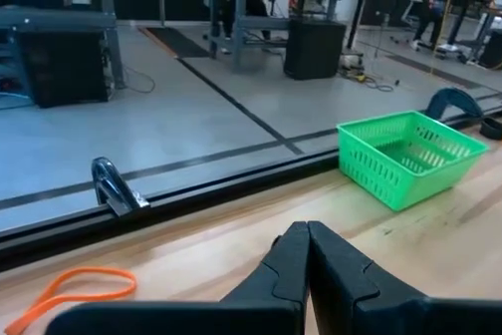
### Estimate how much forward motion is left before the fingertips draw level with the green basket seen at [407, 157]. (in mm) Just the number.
327

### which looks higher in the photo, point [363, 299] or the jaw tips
the jaw tips

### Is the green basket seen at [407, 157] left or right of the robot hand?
right

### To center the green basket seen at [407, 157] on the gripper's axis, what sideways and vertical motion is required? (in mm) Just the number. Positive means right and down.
163, 63

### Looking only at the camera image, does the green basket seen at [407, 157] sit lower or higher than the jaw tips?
higher

